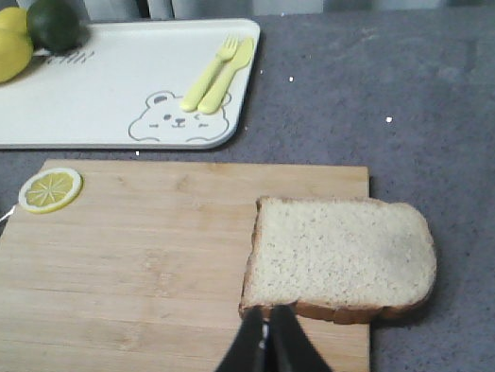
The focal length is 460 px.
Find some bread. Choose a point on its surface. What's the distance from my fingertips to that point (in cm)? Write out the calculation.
Where the fingertips would meet: pixel (276, 344), depth ≈ 11.7 cm
Bread: pixel (349, 260), depth ≈ 34.4 cm
Forward = object depth - fingertip depth = 34.4 - 11.7 = 22.7 cm
Right of the fingertips ≈ 6.0 cm
Down from the fingertips ≈ 0.1 cm
Straight-line distance = sqrt(forward^2 + right^2 + down^2) = sqrt(22.7^2 + 6.0^2 + 0.1^2) = 23.5 cm
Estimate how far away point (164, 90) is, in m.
0.572
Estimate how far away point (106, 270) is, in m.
0.384
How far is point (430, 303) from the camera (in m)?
0.351
